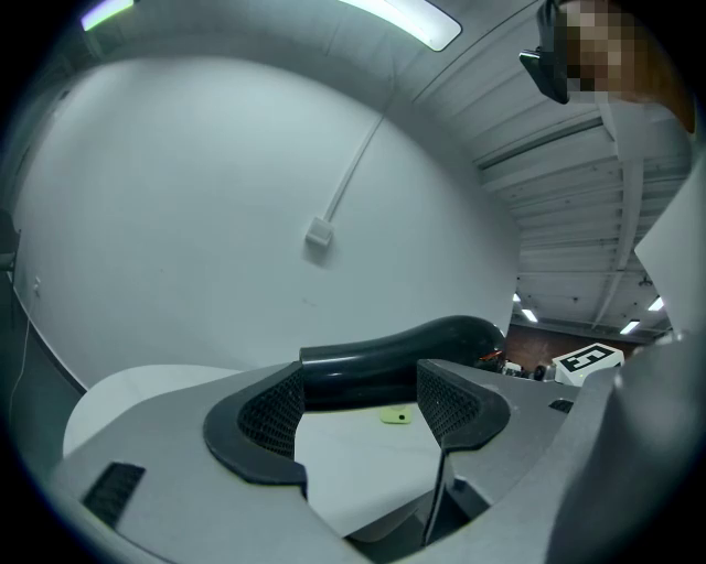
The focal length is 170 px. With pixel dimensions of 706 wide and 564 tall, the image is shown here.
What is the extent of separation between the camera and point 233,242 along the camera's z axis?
1.647 ft

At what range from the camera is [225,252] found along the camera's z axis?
0.494 meters

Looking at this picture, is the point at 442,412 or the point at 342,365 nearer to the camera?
the point at 442,412

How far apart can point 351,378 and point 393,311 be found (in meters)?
0.689

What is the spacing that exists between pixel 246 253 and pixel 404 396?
2.054 ft

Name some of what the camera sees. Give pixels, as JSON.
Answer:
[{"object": "ribbed metal ceiling", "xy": [573, 209]}]

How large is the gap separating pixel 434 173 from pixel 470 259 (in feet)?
1.964

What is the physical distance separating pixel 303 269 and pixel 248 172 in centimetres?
44.2

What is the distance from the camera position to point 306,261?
23.80 inches

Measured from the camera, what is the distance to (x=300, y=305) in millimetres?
602

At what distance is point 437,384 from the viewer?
0.072 m

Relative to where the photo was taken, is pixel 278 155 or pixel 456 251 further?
pixel 456 251

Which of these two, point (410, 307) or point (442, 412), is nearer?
point (442, 412)

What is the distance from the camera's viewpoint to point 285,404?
68mm

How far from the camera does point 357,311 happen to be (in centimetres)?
69.1

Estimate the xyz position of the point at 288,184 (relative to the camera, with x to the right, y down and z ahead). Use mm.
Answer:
(-266, -381, 562)

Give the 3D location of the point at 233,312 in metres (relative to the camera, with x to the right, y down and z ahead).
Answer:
(-0.441, 0.105, 0.509)

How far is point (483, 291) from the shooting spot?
3.519 ft
